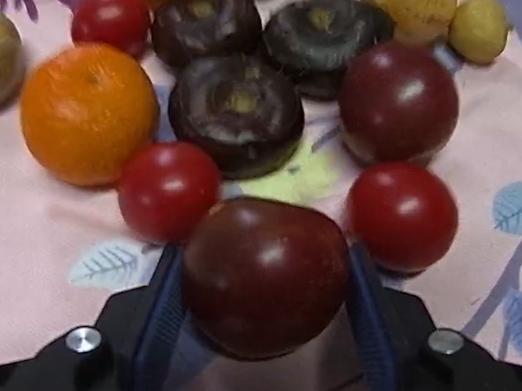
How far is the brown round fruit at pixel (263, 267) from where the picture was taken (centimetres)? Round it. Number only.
9

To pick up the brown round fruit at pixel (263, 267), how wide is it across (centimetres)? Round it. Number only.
4

